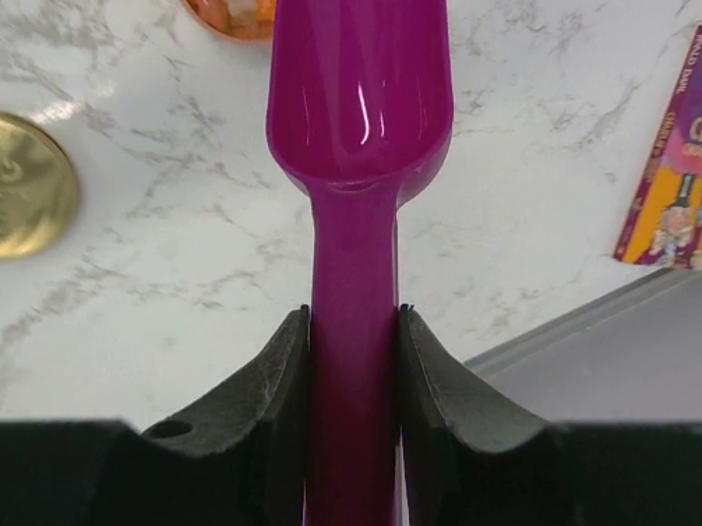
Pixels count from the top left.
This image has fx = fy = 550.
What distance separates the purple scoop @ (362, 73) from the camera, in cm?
about 15.9 cm

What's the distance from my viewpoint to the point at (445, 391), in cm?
about 9.1 cm

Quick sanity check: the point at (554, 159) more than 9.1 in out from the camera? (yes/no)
yes

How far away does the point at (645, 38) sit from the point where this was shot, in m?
about 0.400 m

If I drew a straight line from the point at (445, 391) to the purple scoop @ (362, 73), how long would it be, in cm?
about 10.3 cm

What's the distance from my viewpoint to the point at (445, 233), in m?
about 0.416 m

